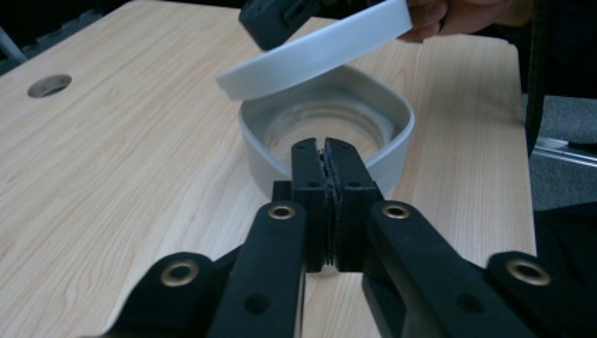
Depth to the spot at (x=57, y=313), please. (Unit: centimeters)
The spot at (x=57, y=313) sits about 19.7 cm away.
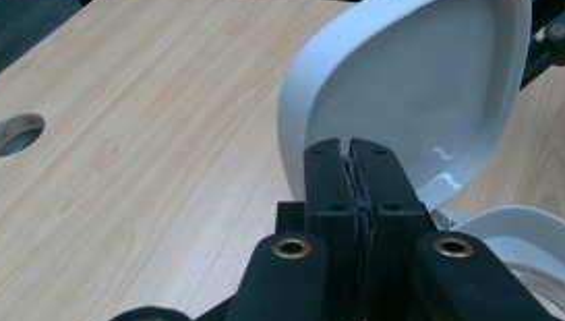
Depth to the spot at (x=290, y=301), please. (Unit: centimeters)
The spot at (x=290, y=301) sits about 6.2 cm away.
